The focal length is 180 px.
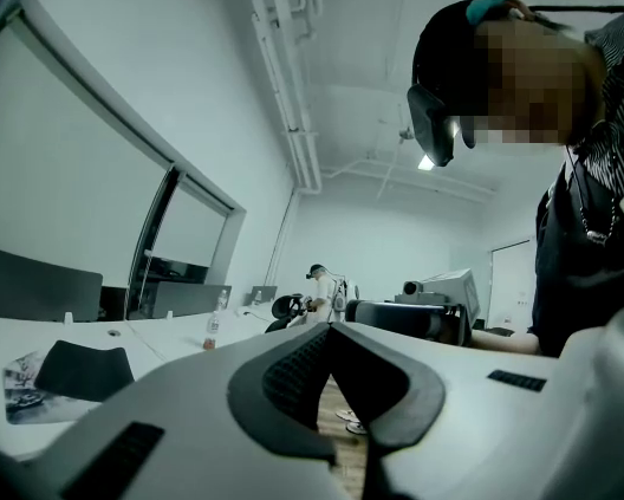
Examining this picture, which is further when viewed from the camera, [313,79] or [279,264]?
[279,264]

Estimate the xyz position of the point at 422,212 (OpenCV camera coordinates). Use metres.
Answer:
(1.595, -0.538, 2.288)

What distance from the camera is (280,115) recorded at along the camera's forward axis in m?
1.368

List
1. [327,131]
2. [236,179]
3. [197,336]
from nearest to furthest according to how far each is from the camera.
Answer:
[197,336]
[236,179]
[327,131]

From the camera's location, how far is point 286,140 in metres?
1.761

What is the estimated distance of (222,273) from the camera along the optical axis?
4.474ft

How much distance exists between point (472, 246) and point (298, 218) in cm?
262.3

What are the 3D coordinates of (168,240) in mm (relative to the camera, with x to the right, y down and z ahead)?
(-850, -45, 920)

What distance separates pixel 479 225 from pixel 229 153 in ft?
11.081

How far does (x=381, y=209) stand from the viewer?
7.694 feet

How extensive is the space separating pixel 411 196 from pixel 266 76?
7.658 feet

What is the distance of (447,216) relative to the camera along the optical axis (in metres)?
2.235

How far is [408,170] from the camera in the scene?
86.66 inches

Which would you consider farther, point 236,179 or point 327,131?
point 327,131

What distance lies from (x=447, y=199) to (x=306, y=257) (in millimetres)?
2323

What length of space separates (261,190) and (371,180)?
1.650 metres

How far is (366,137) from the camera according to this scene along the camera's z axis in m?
1.928

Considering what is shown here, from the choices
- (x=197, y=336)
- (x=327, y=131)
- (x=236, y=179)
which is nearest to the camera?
(x=197, y=336)

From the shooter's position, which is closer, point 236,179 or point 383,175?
point 236,179

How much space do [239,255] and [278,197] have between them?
0.843m

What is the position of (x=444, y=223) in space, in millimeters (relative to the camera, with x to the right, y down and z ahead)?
(1947, -365, 2225)

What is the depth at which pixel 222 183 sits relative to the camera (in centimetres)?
110.7

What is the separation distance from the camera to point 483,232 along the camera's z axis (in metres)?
2.093
